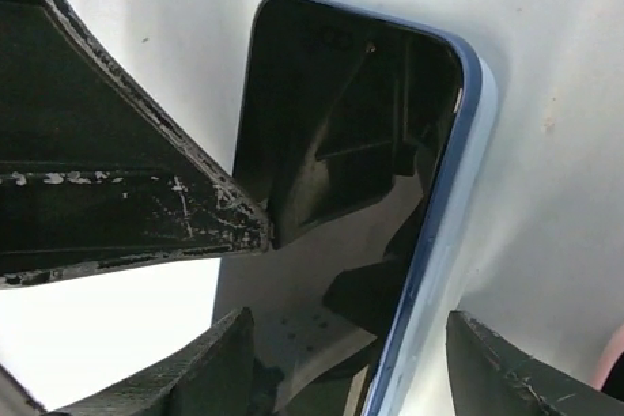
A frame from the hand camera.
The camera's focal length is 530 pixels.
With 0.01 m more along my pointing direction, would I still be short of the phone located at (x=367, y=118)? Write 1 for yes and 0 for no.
1
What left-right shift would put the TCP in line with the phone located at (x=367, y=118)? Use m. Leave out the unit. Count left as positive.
-0.005
